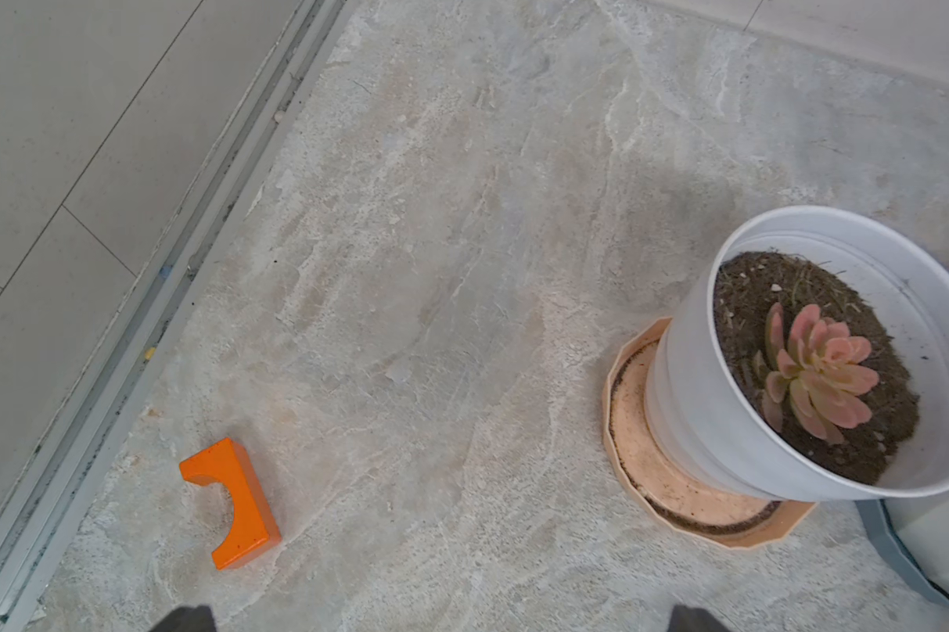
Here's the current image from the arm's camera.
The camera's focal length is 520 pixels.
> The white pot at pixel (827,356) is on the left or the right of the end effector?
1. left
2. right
2
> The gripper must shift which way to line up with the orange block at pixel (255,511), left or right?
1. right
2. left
2
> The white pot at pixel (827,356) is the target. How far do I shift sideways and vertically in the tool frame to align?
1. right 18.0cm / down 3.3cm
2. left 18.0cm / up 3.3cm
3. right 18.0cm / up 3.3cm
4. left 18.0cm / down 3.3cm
1
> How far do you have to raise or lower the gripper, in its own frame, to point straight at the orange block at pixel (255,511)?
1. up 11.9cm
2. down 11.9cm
2
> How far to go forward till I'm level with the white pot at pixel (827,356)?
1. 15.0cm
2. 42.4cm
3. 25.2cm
1
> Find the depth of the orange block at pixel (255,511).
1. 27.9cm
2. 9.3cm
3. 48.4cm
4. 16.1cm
1
